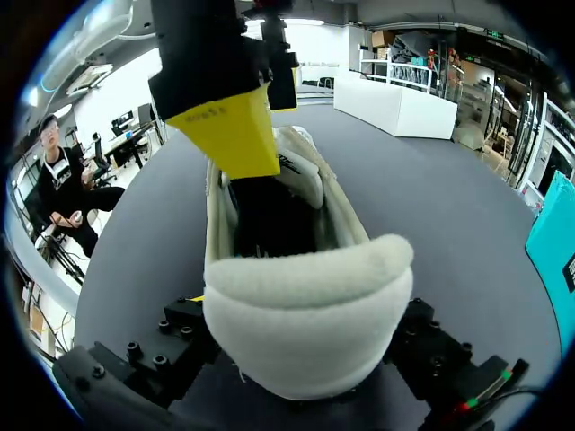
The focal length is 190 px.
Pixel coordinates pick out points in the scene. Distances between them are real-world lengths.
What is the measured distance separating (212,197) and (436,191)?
30.4 cm

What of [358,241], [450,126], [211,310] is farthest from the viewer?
[450,126]

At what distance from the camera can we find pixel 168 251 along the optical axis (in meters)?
0.17

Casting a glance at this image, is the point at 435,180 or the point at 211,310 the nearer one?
the point at 211,310

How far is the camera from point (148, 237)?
0.19 metres

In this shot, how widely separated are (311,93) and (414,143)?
1091 millimetres

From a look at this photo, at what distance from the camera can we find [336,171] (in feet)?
0.91

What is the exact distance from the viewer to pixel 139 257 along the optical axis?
16.6 centimetres

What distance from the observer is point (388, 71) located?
8.608 feet

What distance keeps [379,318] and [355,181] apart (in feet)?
0.78

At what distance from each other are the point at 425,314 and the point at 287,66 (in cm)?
17.0

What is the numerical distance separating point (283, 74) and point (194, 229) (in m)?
0.19

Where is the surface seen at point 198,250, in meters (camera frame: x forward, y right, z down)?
(0.176, -0.108, 0.031)

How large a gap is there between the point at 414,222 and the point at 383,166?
136 mm

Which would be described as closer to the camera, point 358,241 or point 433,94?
point 358,241

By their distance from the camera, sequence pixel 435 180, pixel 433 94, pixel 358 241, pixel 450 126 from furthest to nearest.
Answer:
pixel 433 94
pixel 450 126
pixel 435 180
pixel 358 241

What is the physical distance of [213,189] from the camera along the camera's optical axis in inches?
3.42

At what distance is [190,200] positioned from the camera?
239 millimetres

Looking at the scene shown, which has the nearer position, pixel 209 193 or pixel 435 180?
pixel 209 193

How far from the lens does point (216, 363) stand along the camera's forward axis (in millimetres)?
99

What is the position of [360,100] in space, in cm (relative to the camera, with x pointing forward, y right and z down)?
(48.8, 19.0, -38.3)

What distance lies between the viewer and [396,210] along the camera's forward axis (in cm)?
21.1

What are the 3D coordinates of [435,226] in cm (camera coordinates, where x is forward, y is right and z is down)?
(18.9, 16.5, 0.7)
